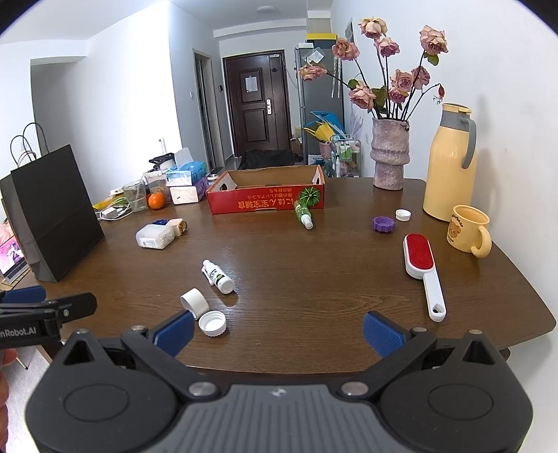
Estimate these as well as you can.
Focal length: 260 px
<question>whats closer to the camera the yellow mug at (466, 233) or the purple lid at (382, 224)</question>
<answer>yellow mug</answer>
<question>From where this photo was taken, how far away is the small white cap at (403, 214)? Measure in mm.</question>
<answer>606</answer>
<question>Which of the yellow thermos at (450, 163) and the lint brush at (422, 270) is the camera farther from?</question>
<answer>yellow thermos</answer>
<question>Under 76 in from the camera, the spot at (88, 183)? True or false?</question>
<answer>false</answer>
